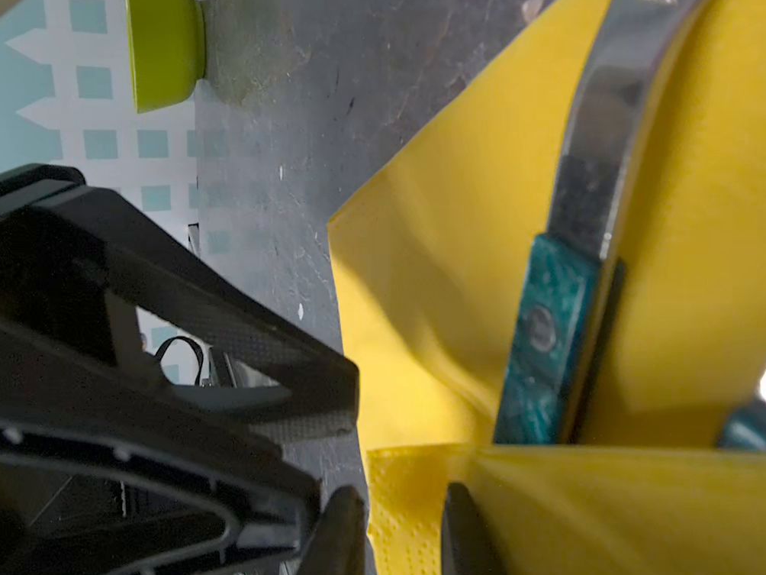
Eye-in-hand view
**After a pan to centre the teal handle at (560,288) that goes twice as far as needed, on which side of centre does the teal handle end up, left or right?**
Left.

**With the gripper at the image centre, which of its sides is less likely to bump the teal handle, left or right?**
Left.

**To look directly at the lime-green bowl at (163,11), should a person facing the camera head-on turn right or left?**
Right.

